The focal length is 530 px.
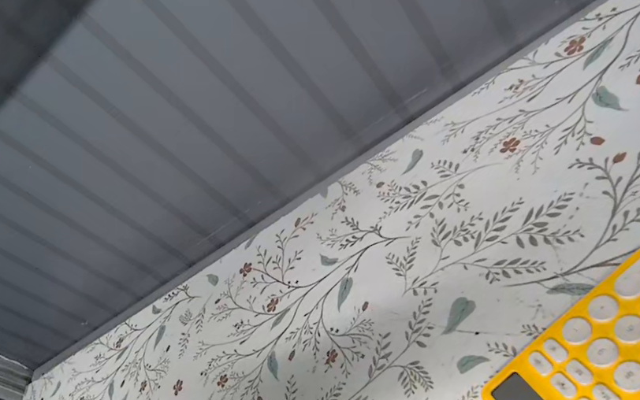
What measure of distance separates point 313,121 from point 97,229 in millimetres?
308

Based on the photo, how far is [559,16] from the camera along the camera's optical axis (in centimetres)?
52.5

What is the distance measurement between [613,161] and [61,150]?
1.710 feet

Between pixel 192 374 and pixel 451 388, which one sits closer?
pixel 451 388

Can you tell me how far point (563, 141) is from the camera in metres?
0.430

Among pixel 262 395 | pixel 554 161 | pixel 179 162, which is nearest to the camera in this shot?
pixel 554 161

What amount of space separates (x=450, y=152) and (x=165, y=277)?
1.435 ft

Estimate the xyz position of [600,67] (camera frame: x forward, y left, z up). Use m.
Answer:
(0.449, -0.215, 0.092)

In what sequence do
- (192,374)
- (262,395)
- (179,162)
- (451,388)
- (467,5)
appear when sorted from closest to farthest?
(451,388) < (262,395) < (467,5) < (192,374) < (179,162)

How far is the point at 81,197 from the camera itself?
24.49 inches

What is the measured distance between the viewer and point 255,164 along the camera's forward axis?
61.2 cm

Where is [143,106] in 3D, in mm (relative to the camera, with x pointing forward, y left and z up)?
(551, 183, 86)

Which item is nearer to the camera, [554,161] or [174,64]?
[554,161]

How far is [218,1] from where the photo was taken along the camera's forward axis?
0.488 metres

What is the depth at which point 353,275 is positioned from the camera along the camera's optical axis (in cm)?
49.1

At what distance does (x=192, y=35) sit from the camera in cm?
50.6

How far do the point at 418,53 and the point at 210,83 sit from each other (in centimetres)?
20.1

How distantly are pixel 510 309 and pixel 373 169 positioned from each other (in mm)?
218

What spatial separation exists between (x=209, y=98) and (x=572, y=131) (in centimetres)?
33.0

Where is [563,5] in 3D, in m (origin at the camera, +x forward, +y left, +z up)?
(0.518, -0.213, 0.156)

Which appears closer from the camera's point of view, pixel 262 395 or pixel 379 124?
pixel 262 395

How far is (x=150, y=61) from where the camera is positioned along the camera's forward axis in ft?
1.703

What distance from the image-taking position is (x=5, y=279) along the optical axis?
710 mm
